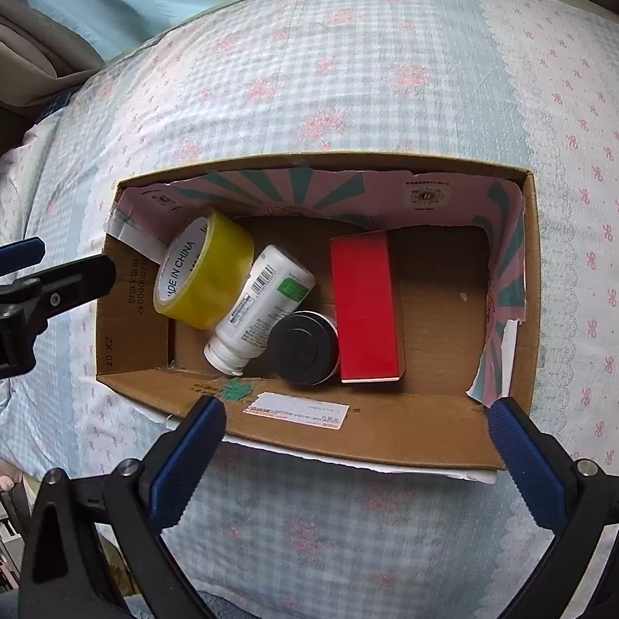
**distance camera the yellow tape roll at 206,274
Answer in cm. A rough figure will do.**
20 cm.

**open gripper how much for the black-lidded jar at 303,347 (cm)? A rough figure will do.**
5 cm.

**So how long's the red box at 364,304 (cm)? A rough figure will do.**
10 cm.

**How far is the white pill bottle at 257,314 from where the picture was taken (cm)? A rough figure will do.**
22 cm.

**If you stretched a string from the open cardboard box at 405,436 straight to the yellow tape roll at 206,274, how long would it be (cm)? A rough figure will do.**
17 cm.

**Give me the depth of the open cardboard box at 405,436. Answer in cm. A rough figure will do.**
17 cm.

